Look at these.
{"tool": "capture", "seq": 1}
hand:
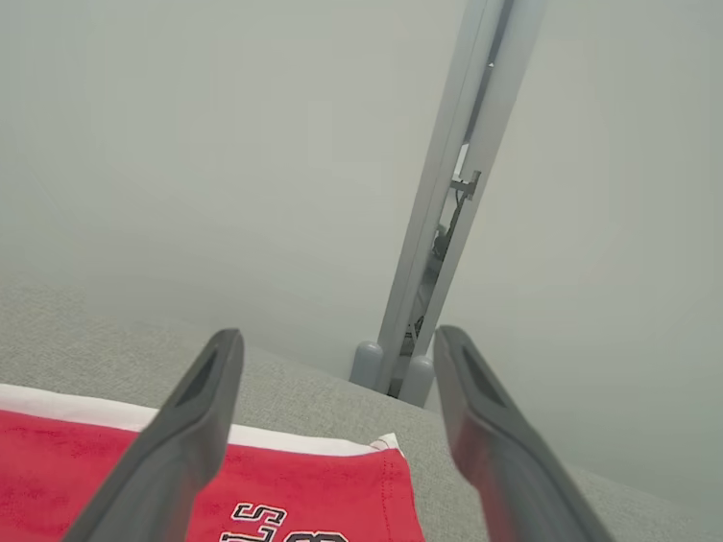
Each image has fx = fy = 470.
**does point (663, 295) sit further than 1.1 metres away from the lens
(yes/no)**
No

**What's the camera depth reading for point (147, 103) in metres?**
Around 0.665 metres

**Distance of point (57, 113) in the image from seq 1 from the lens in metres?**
Around 0.717 metres

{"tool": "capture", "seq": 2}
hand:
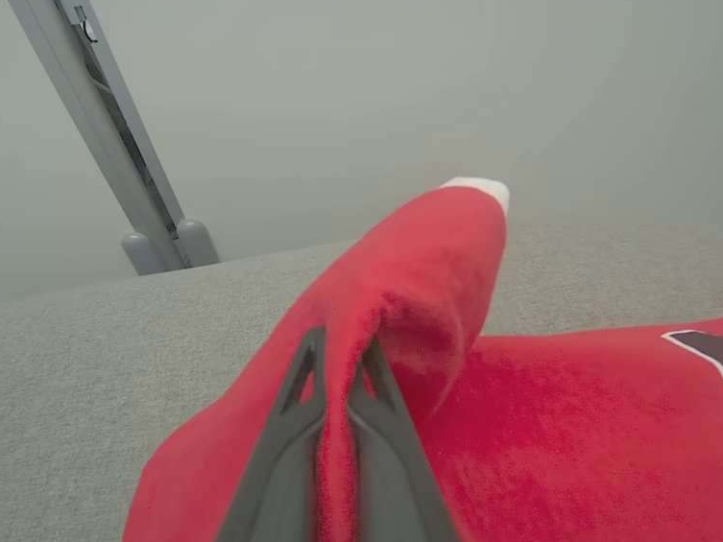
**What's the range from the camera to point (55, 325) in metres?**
Around 0.317 metres

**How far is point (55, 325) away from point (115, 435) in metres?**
Around 0.117 metres

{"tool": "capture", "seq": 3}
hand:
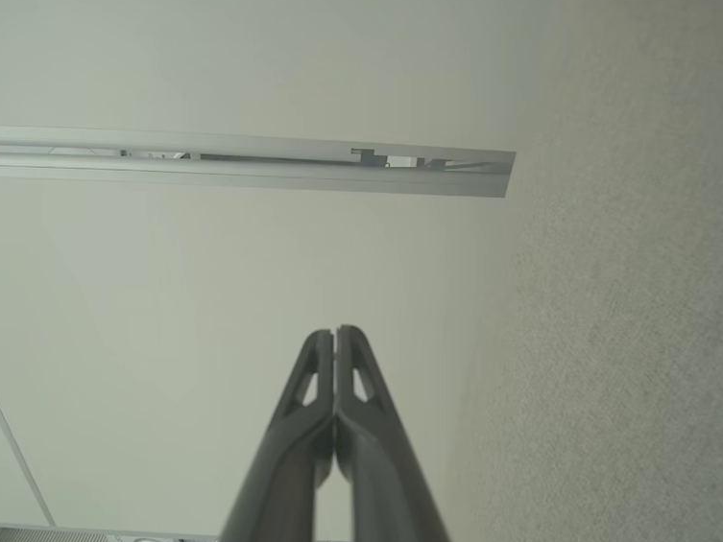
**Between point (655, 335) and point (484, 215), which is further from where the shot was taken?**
Point (484, 215)

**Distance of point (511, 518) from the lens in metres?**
Around 0.353 metres

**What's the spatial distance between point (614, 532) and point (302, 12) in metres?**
Around 0.669 metres

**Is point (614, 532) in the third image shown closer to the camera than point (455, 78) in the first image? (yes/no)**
Yes

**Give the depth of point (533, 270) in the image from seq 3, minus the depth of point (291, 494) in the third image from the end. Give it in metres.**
0.110 metres

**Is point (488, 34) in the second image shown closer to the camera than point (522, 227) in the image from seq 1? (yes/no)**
Yes

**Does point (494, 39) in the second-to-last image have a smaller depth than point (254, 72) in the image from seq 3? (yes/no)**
Yes

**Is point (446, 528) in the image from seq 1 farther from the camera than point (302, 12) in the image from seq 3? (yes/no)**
No

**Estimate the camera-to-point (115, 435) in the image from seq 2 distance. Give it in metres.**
Around 0.249 metres

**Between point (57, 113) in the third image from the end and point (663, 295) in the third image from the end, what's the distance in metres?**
Around 0.877 metres

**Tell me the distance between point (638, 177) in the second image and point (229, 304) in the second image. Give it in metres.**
Around 0.535 metres

